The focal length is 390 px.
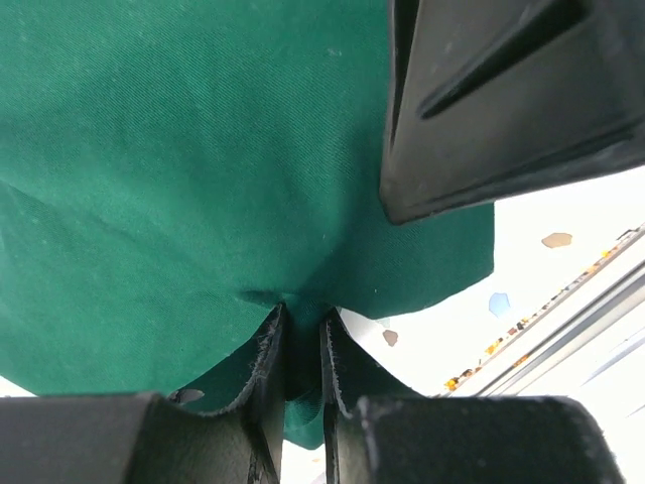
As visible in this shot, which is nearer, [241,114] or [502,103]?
[502,103]

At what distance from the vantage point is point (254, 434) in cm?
6.5

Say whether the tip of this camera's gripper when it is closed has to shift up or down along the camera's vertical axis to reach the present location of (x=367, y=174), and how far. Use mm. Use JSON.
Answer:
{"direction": "up", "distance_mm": 49}

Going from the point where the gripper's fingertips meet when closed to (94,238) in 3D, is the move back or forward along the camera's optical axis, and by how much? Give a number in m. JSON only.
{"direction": "forward", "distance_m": 0.031}

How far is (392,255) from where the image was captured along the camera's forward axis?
5.91 inches

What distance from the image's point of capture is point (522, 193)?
0.072 meters

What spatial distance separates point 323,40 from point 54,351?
0.201 meters

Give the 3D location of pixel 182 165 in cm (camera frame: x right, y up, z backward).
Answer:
(-5.6, 3.0, -14.9)

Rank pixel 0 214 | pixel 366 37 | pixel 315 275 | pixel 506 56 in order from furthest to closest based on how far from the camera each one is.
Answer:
pixel 0 214 > pixel 315 275 > pixel 366 37 > pixel 506 56

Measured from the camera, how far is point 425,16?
0.261 feet

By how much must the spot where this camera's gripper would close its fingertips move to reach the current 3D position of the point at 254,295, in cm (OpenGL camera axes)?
(-2.2, 0.4, -1.3)

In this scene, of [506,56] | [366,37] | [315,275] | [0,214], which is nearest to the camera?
[506,56]

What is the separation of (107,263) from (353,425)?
0.176 meters

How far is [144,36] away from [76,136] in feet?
0.159

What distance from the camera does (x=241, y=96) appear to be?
5.52 inches

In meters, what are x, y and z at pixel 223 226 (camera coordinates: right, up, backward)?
(-0.041, 0.007, -0.153)

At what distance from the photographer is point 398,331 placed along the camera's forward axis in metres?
0.223

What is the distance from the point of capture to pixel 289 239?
0.490 ft

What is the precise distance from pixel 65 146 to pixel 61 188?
0.018 meters

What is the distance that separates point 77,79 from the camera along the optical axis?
15.0 centimetres

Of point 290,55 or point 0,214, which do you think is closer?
point 290,55

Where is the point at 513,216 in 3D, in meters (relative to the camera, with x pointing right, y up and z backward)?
(0.088, 0.014, -0.187)

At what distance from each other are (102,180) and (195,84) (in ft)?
0.181

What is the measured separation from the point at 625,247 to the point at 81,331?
0.269 metres

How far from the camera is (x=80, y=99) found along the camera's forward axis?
15.1 cm

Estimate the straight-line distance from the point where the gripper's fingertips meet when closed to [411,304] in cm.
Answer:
4.5

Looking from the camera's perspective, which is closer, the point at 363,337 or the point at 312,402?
the point at 312,402
